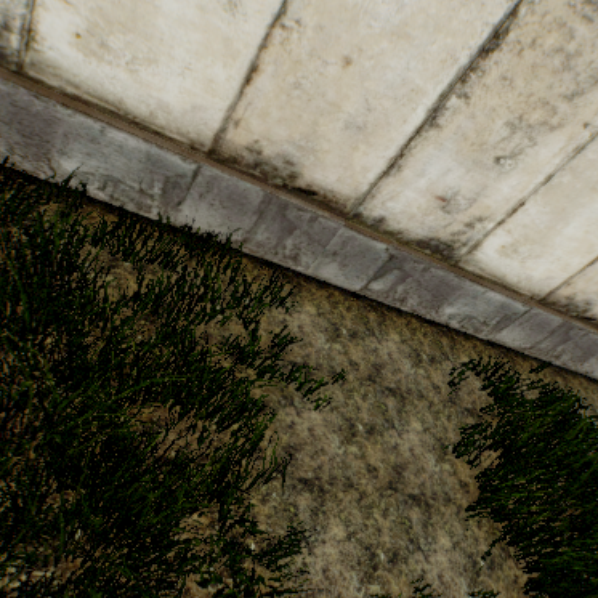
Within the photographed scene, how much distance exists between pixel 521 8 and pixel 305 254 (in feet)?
7.55

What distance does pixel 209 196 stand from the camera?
4.02m

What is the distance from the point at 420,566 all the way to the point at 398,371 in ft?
5.84

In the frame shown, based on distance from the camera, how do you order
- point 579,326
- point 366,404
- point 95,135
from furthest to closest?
point 579,326
point 366,404
point 95,135

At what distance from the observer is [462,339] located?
5.80 metres

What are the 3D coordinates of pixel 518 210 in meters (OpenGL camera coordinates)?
(1.88, 0.74, -4.41)

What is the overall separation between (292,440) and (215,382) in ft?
2.55

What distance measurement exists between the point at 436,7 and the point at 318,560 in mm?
3490

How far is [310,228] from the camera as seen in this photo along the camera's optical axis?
14.2ft

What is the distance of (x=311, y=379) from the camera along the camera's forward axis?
3789 mm

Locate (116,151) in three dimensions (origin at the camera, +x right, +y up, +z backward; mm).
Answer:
(-1267, 1010, -3688)

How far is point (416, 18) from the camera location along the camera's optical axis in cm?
323

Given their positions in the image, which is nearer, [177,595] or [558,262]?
[177,595]

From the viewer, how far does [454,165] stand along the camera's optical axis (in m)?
4.03

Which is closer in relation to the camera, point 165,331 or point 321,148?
point 165,331

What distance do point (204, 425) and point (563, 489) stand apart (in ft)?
12.5

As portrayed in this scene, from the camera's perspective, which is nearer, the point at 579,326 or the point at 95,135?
the point at 95,135

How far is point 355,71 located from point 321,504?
114 inches

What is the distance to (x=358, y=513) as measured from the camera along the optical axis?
356 centimetres

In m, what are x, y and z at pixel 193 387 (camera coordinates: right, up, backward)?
(-0.67, -0.57, -3.26)

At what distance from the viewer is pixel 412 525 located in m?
3.75

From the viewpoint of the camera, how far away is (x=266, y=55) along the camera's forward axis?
10.9 ft

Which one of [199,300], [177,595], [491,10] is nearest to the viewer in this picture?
[177,595]
